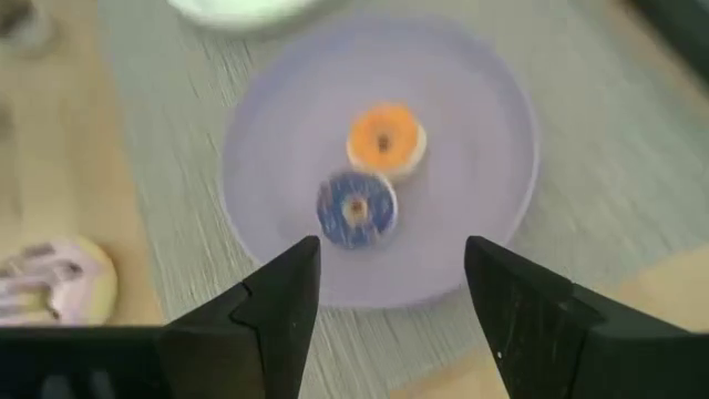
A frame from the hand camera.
The orange mini at (x=384, y=137) is located 12.9 cm from the end effector's fingertips.
